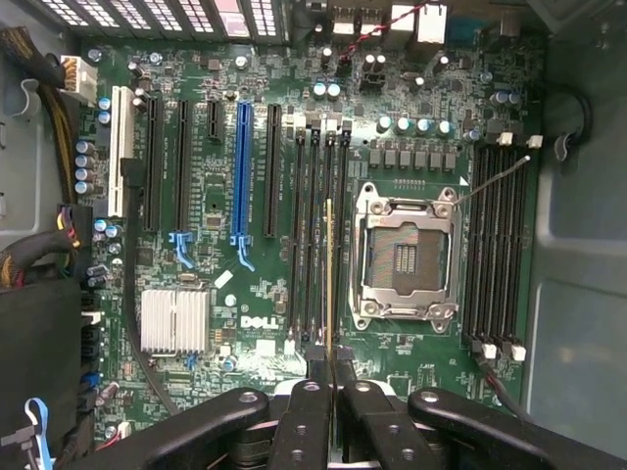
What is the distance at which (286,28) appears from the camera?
246 mm

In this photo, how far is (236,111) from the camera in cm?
26.6

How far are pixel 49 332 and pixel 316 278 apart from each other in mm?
163

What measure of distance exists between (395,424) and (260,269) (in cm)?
19.4

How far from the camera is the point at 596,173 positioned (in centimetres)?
22.3

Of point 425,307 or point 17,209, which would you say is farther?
point 425,307

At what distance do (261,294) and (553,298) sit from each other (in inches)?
7.72

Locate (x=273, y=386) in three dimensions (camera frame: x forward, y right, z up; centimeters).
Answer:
(27.5, -2.8, -10.5)

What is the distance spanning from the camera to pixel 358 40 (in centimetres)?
23.7

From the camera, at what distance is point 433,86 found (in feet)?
0.881

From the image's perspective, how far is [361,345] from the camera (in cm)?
27.5

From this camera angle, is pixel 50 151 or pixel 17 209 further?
pixel 50 151

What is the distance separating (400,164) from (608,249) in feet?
0.426

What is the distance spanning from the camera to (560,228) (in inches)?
9.91

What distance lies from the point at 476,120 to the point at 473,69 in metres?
0.036

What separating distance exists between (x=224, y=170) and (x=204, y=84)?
0.201 ft

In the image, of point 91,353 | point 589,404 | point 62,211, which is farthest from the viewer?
point 91,353

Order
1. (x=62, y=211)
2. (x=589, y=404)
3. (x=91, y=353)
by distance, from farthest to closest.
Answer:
(x=91, y=353)
(x=62, y=211)
(x=589, y=404)

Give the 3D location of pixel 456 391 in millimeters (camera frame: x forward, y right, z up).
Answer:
(278, 104, -110)

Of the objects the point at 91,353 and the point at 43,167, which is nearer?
the point at 43,167

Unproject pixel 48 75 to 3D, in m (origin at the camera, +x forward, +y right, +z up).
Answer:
(0.214, -0.148, 0.092)

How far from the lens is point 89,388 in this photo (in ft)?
0.882

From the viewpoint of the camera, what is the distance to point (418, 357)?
0.276 meters
